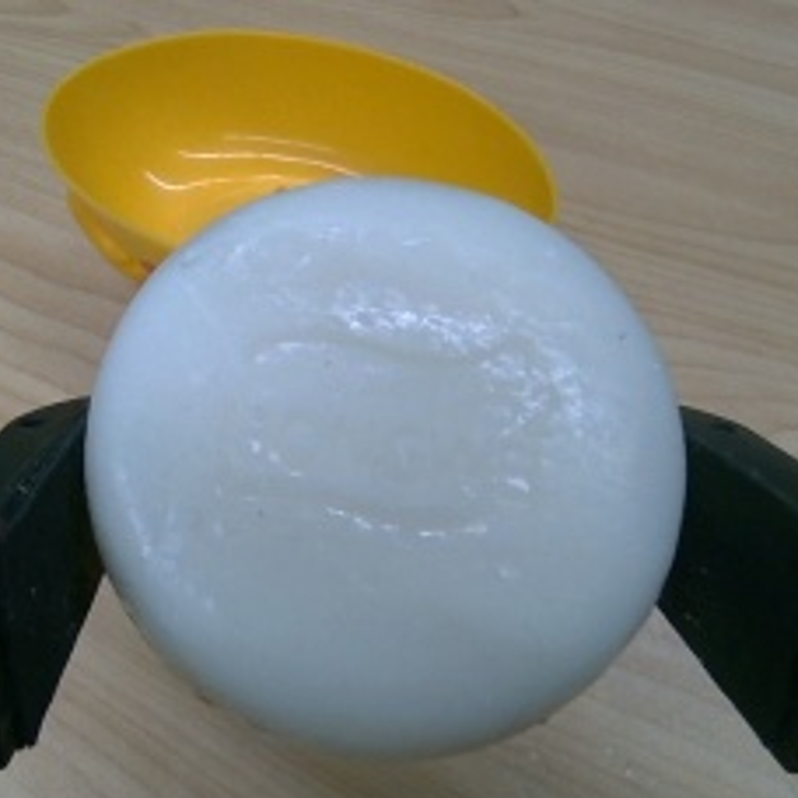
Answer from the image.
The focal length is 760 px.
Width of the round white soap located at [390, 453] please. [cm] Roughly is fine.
Roughly 6 centimeters
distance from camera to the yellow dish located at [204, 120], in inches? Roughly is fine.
Roughly 8 inches
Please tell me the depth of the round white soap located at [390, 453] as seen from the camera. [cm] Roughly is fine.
Roughly 7 centimeters
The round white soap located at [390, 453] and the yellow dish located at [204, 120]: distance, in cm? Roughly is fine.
Roughly 16 centimeters
